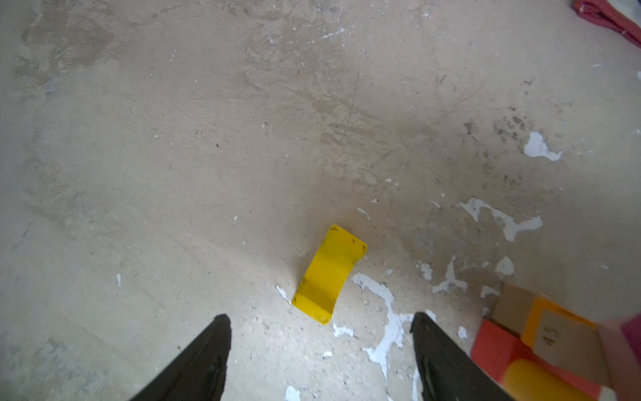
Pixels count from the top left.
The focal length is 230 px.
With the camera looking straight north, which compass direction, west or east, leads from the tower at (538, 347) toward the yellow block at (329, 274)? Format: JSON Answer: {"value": "west"}
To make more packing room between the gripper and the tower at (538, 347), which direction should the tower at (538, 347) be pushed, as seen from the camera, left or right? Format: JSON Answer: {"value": "right"}
